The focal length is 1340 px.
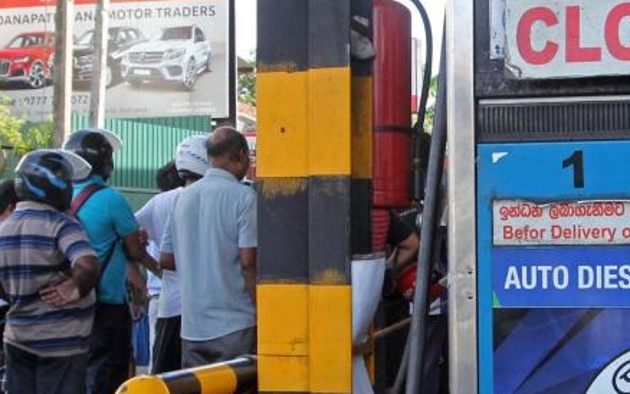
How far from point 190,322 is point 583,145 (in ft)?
11.2

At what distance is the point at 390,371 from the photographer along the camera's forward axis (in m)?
7.20

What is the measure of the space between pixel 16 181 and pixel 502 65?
3.85 metres

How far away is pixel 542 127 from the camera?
11.2 ft

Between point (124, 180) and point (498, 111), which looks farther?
point (124, 180)

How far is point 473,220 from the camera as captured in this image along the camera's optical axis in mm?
3458

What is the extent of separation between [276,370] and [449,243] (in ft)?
2.01

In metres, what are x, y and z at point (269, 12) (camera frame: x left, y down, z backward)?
(0.12, -0.51, -3.71)

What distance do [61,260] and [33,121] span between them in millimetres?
22036

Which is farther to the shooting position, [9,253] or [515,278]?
[9,253]

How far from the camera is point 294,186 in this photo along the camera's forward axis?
12.2ft

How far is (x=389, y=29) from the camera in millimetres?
4333

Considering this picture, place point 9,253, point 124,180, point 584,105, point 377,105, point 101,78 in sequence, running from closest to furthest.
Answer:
point 584,105
point 377,105
point 9,253
point 101,78
point 124,180

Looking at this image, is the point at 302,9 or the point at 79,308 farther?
the point at 79,308

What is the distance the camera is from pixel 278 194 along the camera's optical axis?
373 centimetres

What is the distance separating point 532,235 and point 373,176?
65 cm

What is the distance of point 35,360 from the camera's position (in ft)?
21.5

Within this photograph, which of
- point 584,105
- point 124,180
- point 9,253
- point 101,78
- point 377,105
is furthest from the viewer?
point 124,180

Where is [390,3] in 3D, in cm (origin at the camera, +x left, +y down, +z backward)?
(-25, -63, -436)

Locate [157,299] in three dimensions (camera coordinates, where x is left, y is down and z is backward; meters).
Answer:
(0.94, 0.62, -8.04)

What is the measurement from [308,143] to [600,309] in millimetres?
917

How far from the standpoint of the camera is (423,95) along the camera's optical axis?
440cm

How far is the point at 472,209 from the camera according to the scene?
3456 millimetres
